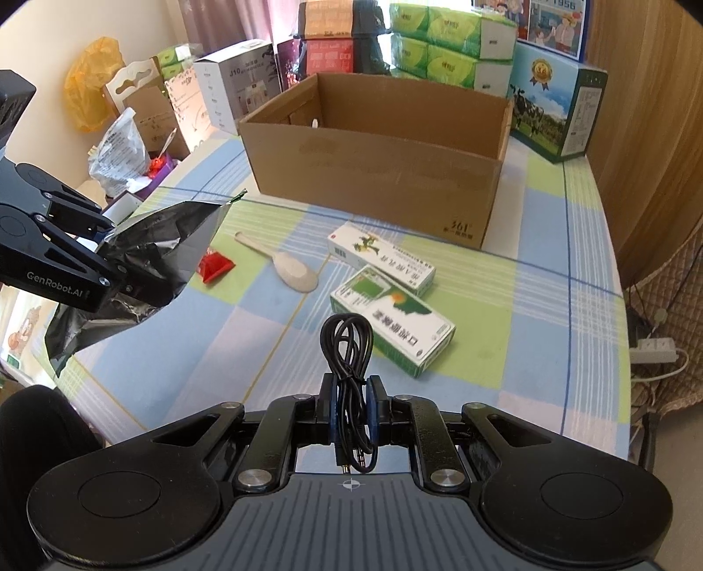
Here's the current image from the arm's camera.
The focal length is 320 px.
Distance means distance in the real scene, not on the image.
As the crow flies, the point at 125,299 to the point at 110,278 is 2.7 cm.
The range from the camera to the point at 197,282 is 38.7 cm.
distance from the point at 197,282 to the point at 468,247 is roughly 34.4 cm
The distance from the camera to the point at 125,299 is 17.0 cm.
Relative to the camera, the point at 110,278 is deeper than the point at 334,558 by 10.8 cm.
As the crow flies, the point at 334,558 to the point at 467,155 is 33.0 cm.
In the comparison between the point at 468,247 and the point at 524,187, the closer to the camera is the point at 468,247.
